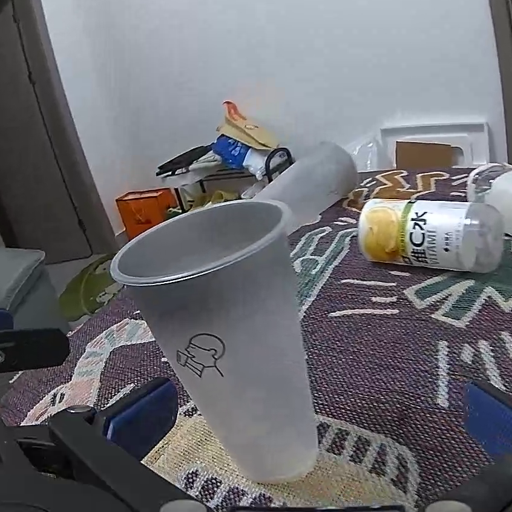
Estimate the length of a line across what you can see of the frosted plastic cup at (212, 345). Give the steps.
Physical span ≈ 12.7 cm
Edge pixels: (196, 210), (225, 448)
Span in pixels = √((225 - 196)² + (448 - 210)²) = 240 px
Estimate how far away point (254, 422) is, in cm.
21.3
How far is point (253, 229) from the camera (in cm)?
21.9
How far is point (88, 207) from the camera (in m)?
2.641
